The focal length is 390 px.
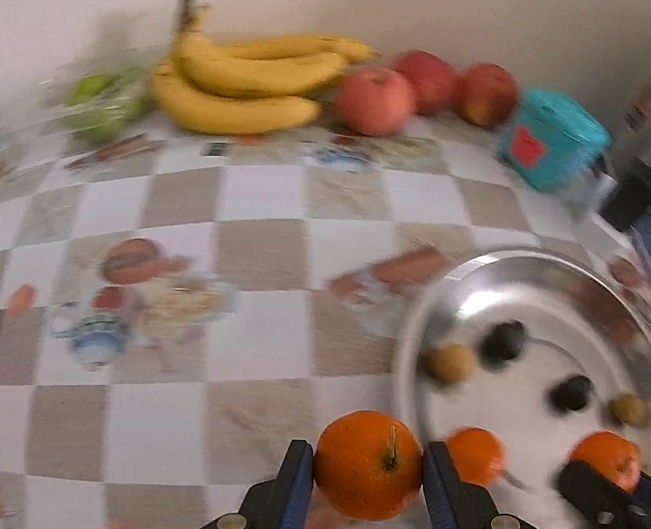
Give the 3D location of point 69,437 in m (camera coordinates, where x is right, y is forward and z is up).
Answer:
(-0.167, 0.189, -0.098)

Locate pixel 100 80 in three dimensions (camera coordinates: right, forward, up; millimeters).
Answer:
(-272, 377, 239)

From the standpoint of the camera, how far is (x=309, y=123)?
1.241 feet

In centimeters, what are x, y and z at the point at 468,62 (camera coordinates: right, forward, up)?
(17.2, 43.2, 27.3)

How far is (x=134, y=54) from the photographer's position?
393 mm

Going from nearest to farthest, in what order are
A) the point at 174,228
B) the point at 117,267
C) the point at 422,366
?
the point at 422,366
the point at 117,267
the point at 174,228

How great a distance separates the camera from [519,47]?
408mm

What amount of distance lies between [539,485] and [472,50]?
1.584 ft

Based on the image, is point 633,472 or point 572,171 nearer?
point 633,472

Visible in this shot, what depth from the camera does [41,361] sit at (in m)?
0.217

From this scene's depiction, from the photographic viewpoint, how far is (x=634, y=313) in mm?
240

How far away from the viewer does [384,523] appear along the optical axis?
177 millimetres

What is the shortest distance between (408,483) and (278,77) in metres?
0.336

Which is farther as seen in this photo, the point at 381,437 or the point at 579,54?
the point at 579,54

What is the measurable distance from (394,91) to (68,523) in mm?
417

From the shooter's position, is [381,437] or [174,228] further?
[174,228]

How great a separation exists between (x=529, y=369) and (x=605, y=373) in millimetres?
78

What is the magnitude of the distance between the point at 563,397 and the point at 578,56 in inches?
18.68

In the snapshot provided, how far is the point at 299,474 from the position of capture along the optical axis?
0.094 m

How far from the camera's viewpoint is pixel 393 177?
335mm

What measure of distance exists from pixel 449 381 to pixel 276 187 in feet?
0.659

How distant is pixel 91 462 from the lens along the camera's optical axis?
182 millimetres

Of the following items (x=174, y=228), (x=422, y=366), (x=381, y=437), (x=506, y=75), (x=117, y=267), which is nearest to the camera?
(x=381, y=437)
